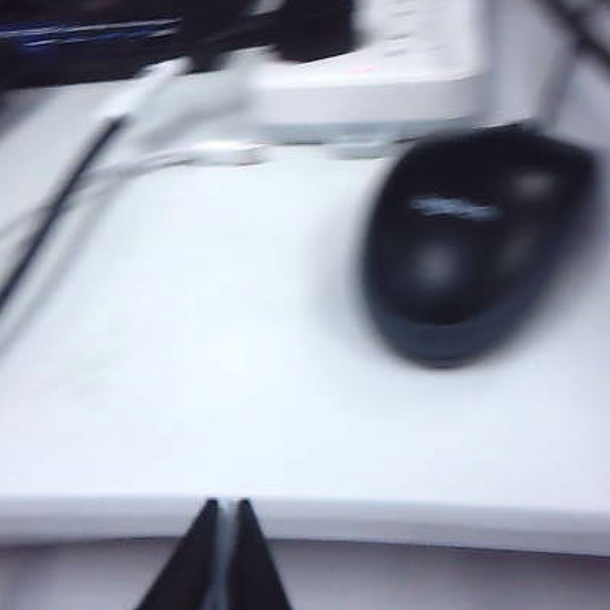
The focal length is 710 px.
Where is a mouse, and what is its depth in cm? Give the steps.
Position in the image: (480, 210)
Endpoints: (380, 191), (547, 280)
Apparent span = √((547 - 380)² + (280 - 191)²) = 189 px
Actual span ≈ 5.1 cm
Depth = focal length × actual span / apparent span = 710 × 5.1 / 189 = 19.2 cm
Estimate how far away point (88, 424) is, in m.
0.183
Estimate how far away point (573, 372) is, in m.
0.180
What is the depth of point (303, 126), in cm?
28.1
